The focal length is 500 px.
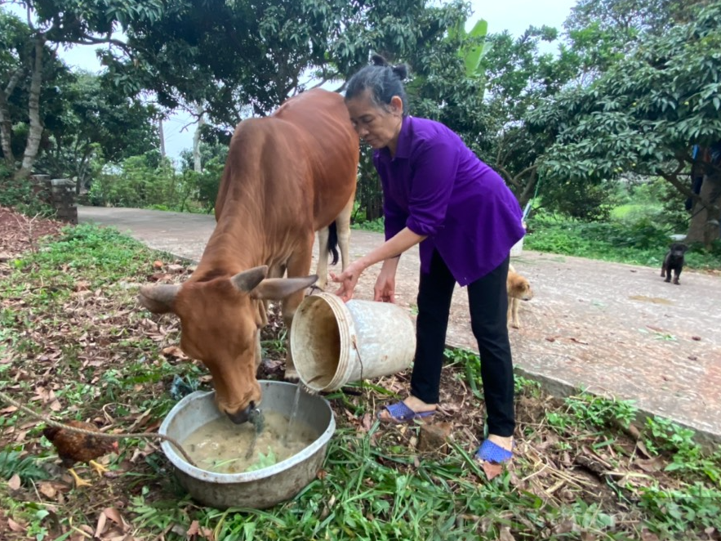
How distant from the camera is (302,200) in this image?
3552 millimetres

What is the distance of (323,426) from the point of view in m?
2.74

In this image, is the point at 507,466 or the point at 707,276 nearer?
the point at 507,466

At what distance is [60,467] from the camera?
97.4 inches

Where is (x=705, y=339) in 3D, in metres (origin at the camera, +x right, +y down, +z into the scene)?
(2.84, 0.55, 4.56)

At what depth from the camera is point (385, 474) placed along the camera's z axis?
2.57 m

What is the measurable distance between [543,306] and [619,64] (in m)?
7.51

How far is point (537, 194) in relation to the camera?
51.2 ft

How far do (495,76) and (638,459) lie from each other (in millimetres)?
13111

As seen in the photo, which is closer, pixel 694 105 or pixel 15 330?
pixel 15 330

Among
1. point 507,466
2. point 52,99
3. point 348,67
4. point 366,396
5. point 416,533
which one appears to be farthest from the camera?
point 52,99

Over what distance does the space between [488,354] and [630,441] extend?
42.0 inches

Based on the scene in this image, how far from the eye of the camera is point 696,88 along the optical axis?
9.09m

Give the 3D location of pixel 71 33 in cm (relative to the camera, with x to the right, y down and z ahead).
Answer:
(-610, -499, 959)

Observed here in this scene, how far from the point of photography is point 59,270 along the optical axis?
5.63 meters

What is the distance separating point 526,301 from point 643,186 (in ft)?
60.7

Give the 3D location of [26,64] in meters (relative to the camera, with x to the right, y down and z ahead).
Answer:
(-7.57, -4.67, 10.26)

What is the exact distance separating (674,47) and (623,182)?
13298mm

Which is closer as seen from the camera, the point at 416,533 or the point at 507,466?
the point at 416,533

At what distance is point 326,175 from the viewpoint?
4249 millimetres

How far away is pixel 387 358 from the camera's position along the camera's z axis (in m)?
2.78

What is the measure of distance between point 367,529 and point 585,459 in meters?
1.35

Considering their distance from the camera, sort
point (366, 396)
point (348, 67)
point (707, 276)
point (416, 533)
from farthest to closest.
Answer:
point (348, 67) > point (707, 276) > point (366, 396) > point (416, 533)
